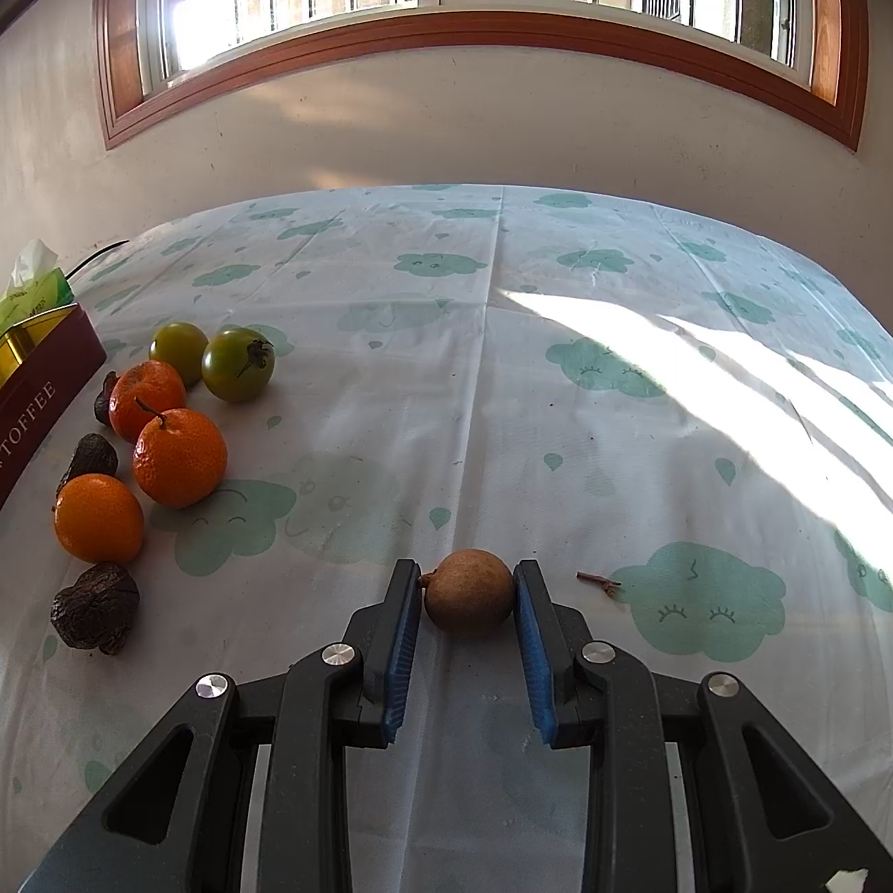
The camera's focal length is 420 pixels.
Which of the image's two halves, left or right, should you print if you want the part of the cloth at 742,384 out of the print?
left

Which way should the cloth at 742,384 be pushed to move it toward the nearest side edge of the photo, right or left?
right

